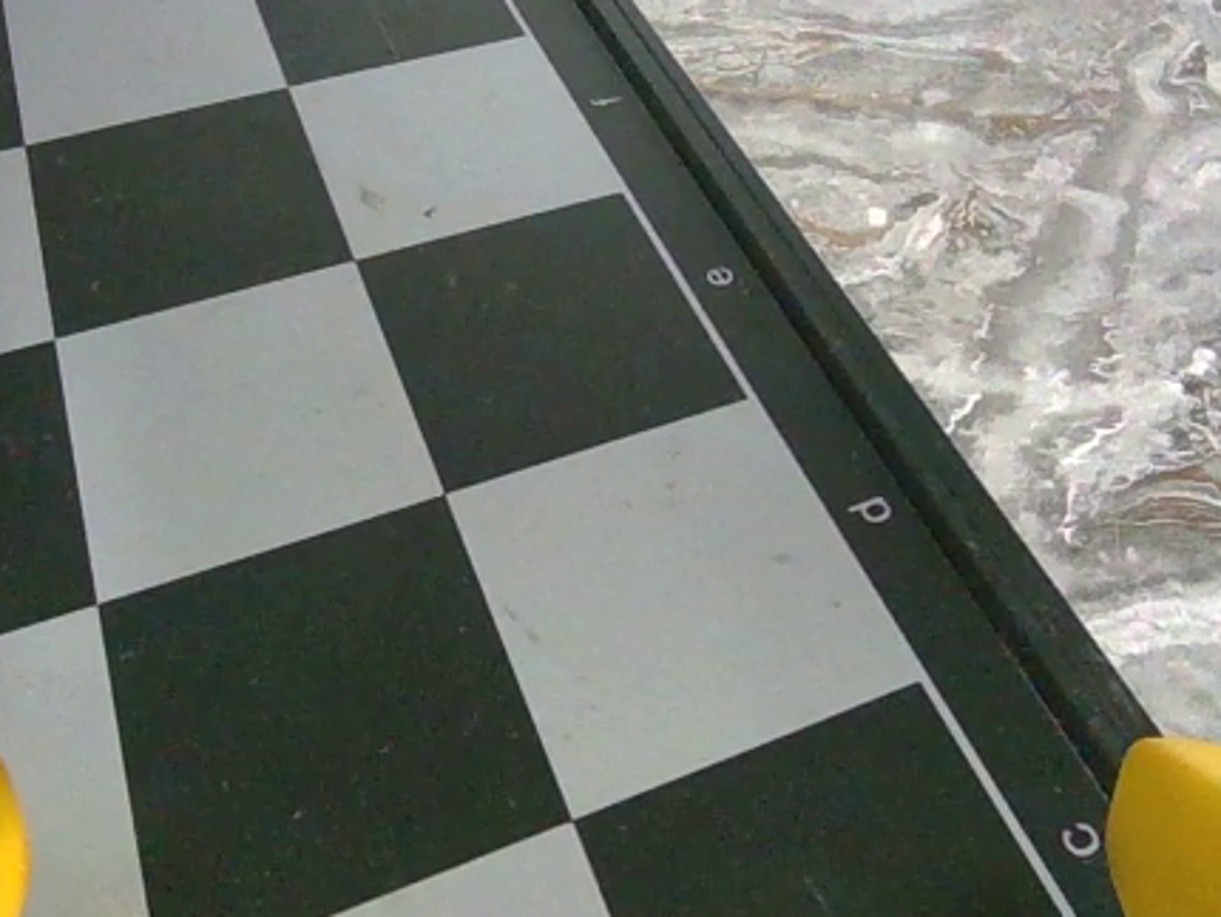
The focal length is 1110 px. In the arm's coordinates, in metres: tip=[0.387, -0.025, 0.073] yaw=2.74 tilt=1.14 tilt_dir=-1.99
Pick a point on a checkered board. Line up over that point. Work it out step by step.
Checkered board: at (214, 413)
Going straight down, the gripper lands at: (566, 862)
Offset right in the image ~ -0.042 m
Offset up in the image ~ 0.053 m
Image right, in the arm's axes = (cos(yaw), sin(yaw)) = (cos(2.74), sin(2.74)) = (-0.920, 0.391)
Image up, in the arm's axes = (-sin(yaw), cos(yaw)) = (-0.391, -0.920)
Move = offset right * image right + offset up * image up = -0.042 * (-0.920, 0.391) + 0.053 * (-0.391, -0.920) = (0.018, -0.065) m
Goal = tip + move = (0.387, -0.025) + (0.018, -0.065) = (0.405, -0.090) m
Distance to move = sqrt(0.018**2 + (-0.065)**2) = 0.067 m
Lined up before moving (within 0.02 m)? 0.067 >= 0.02, so no
